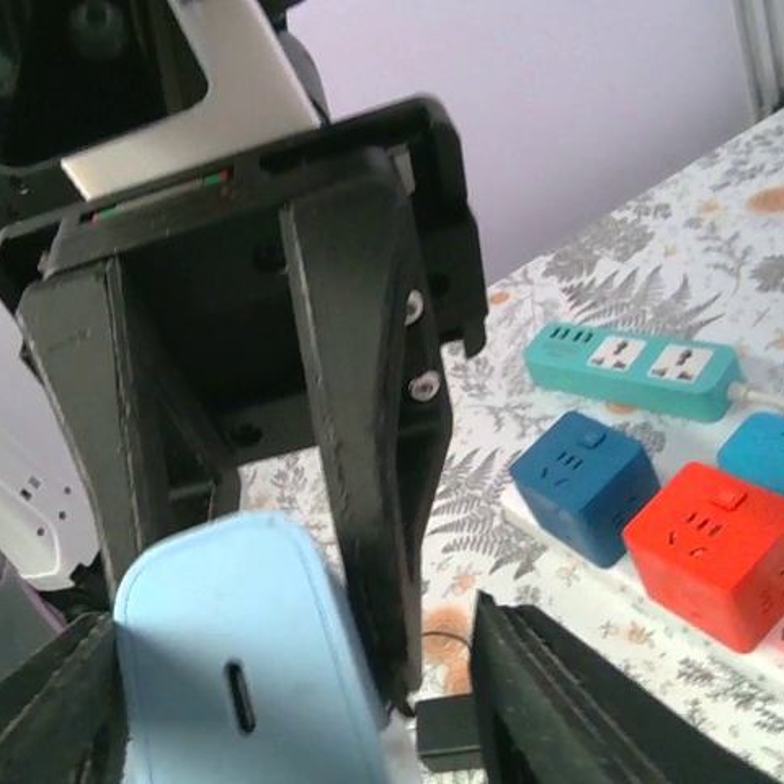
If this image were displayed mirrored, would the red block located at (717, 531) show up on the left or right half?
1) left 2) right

1

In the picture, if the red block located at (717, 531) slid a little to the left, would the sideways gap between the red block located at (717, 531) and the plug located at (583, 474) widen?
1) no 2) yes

1

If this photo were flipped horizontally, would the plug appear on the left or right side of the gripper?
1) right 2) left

2

